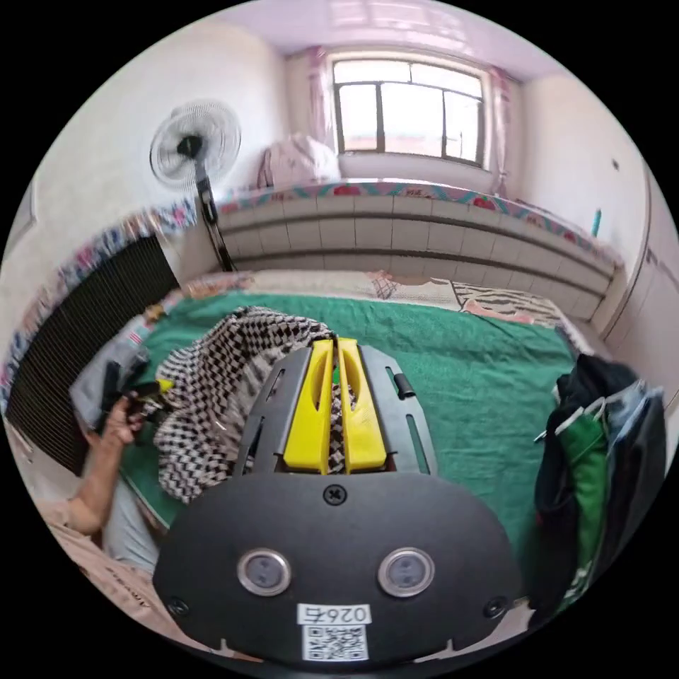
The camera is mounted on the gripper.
| sensor-to-pixel 463,218 distance (centimeters) | 164 |
| pixel 327,225 camera depth (centimeters) | 210 |
| pixel 506,266 depth estimate (centimeters) | 183 |
| pixel 359,247 depth estimate (centimeters) | 223 |
| nearer item, pixel 417,189 vs pixel 387,252 | pixel 417,189 |
| distance from pixel 426,254 to pixel 506,266 (centimeters) | 107 |
| estimated depth of pixel 426,254 (centimeters) | 207 |
